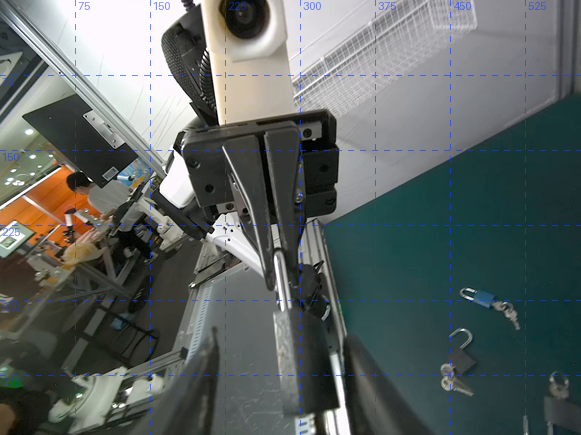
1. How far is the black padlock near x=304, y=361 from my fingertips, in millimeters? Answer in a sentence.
I'd put it at 19 millimeters.
